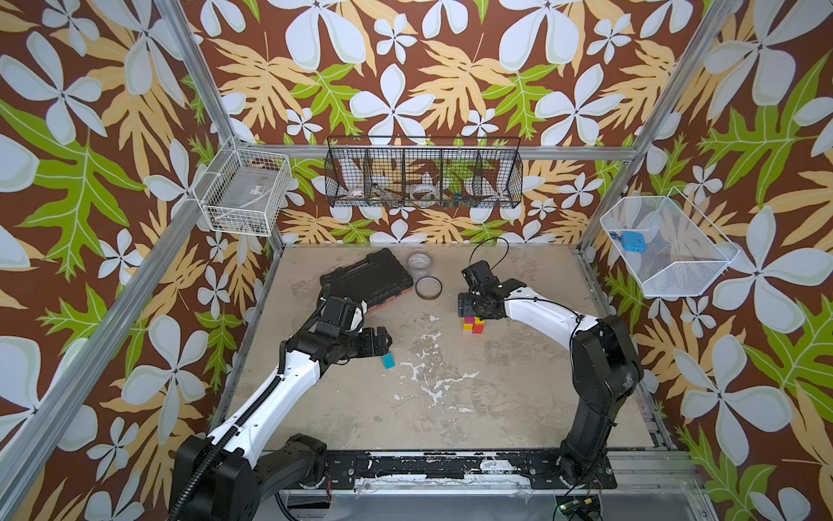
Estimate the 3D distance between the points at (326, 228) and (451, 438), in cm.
83.4
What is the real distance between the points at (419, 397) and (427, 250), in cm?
56.2
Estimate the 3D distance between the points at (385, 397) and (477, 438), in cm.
26.3
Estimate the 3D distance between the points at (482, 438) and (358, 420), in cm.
32.2
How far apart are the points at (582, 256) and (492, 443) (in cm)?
82.2
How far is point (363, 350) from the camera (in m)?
0.73
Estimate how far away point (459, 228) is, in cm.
119.5
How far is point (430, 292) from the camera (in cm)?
108.3
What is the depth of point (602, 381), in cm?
48.9
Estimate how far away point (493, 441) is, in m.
0.81
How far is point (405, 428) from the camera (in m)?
0.82
